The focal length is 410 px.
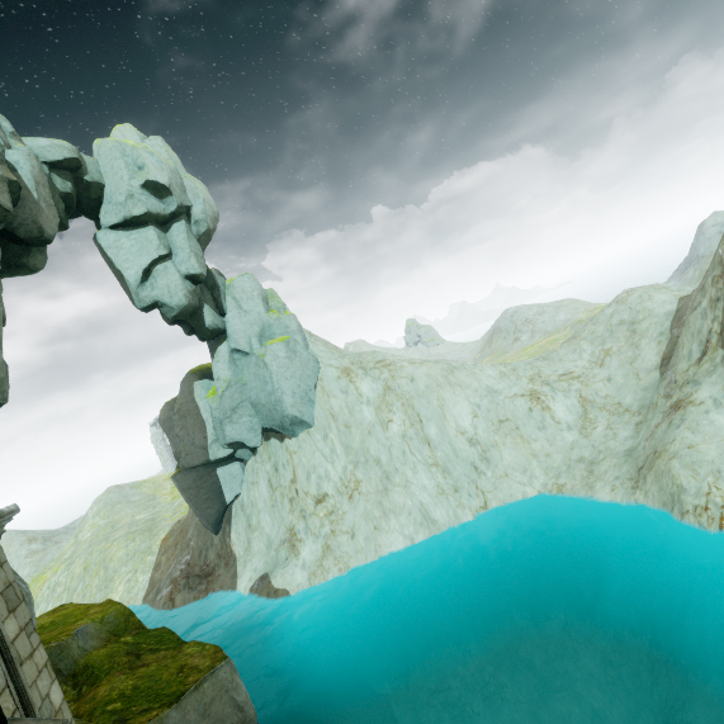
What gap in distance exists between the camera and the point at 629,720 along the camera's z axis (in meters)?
15.8

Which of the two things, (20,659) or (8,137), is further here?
(8,137)

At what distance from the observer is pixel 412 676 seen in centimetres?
1966

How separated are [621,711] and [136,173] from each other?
112ft

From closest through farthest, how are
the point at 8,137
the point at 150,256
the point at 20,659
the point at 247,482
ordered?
the point at 20,659 < the point at 8,137 < the point at 150,256 < the point at 247,482

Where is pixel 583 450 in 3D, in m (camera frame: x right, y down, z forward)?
(11.97, 4.76, 21.66)

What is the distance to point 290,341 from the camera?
1095 inches

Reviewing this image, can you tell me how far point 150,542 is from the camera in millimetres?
37519

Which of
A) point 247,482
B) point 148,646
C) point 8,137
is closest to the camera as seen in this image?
point 148,646

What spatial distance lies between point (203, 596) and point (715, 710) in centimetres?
2697

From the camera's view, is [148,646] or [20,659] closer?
[20,659]

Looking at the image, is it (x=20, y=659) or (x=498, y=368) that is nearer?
(x=20, y=659)

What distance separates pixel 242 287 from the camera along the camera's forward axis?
93.1 feet

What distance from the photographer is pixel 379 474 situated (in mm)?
24846

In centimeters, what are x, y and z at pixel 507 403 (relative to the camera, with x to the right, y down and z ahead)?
(912, 259, 2512)

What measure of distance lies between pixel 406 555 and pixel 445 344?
196 ft

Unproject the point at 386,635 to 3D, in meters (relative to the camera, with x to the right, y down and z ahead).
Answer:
(1.25, 13.72, 20.91)

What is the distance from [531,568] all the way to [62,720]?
2073 cm

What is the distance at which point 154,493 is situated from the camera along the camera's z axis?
171 ft

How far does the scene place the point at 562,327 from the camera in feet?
165

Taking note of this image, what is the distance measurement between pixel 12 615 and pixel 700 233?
5736cm

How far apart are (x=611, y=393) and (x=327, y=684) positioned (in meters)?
21.2

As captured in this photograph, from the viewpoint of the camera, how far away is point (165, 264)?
23.7 meters
